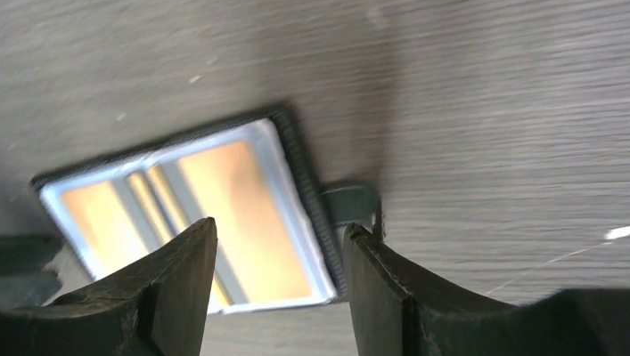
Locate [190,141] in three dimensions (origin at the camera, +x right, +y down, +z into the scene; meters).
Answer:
(-0.055, -0.016, 0.167)

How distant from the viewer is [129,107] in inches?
6.76

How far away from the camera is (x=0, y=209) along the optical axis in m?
0.22

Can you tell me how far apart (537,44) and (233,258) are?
150 mm

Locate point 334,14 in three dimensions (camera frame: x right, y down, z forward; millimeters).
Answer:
(7, -59, 140)

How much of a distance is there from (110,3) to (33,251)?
14.8 centimetres

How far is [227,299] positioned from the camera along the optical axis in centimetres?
20.0

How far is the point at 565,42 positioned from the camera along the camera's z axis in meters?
0.13

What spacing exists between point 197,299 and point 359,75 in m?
0.10

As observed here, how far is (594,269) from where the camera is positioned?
165 millimetres

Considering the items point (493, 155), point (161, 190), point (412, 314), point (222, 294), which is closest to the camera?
point (412, 314)

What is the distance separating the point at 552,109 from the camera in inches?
5.56

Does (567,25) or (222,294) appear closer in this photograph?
(567,25)

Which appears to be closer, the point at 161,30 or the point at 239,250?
the point at 161,30

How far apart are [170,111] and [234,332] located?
0.446 feet

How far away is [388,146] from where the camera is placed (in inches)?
6.22

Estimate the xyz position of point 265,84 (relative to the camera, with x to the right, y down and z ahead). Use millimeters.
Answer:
(-20, -38, 156)

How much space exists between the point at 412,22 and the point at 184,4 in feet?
0.28

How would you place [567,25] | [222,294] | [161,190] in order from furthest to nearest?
[222,294]
[161,190]
[567,25]

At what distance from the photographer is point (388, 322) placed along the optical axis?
0.09m

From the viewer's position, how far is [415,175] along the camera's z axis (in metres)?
0.16

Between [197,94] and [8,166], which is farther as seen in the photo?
[8,166]

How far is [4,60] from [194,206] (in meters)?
0.12
